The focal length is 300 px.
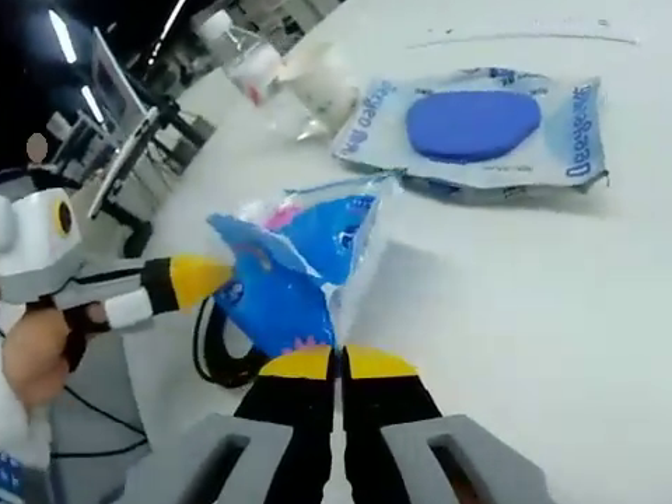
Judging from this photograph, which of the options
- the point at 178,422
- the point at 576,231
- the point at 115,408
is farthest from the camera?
the point at 115,408

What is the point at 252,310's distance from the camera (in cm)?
17.4

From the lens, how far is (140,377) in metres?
0.29

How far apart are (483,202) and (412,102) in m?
0.12

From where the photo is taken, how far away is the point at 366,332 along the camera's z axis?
0.17 m

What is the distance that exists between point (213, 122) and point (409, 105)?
1949mm

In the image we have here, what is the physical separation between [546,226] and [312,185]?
0.660ft

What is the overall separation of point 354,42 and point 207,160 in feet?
1.17

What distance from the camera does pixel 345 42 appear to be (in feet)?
1.45

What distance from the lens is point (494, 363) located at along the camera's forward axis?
120 millimetres

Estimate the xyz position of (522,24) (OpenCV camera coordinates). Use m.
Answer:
(0.214, -0.243, 0.204)

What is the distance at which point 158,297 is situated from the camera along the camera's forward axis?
6.43 inches

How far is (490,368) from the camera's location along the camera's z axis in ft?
0.39

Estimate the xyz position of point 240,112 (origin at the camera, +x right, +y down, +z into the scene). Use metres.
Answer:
(-0.211, -0.299, 0.568)

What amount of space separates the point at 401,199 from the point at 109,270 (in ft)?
0.72

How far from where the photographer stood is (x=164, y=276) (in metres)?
0.17

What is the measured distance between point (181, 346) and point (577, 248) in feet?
1.12

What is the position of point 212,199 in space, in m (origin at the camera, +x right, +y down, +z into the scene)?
(-0.181, -0.073, 0.400)

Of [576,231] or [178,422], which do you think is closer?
[576,231]

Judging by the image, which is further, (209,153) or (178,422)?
(209,153)

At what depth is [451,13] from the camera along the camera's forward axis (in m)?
0.30

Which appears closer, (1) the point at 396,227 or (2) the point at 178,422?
(1) the point at 396,227

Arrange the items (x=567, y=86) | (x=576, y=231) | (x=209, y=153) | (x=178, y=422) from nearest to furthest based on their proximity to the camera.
(x=576, y=231) < (x=567, y=86) < (x=178, y=422) < (x=209, y=153)
